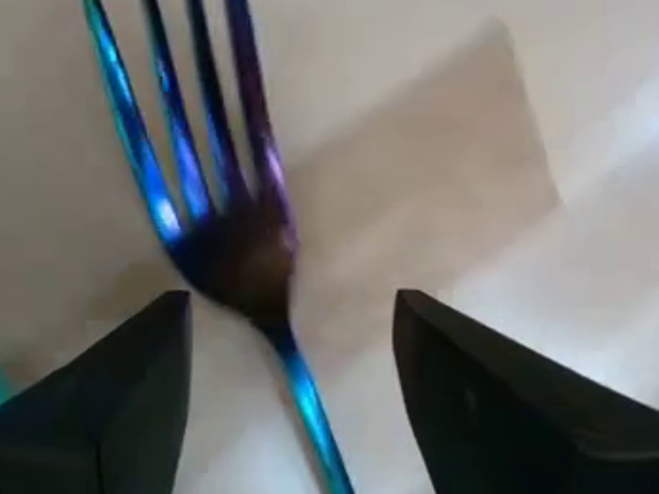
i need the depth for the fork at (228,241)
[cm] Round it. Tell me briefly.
Depth: 11 centimetres.

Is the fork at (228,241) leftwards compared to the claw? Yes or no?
Yes.

